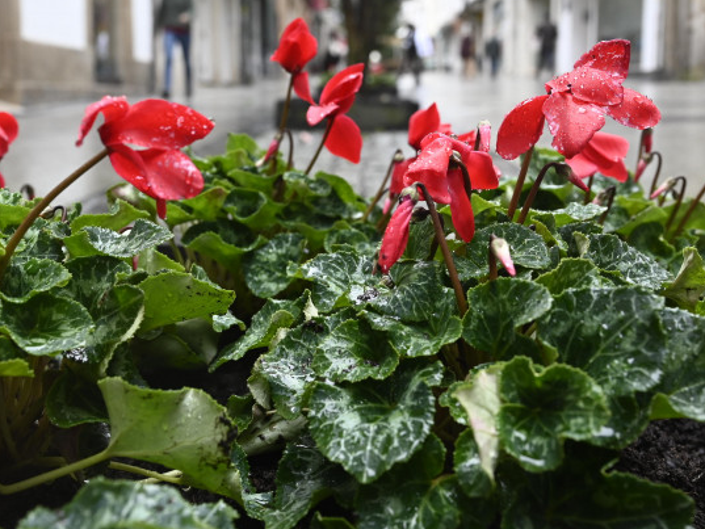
range the green leaf at pixel (172, 432) to the flower stem at pixel (38, 213): 8.5 cm
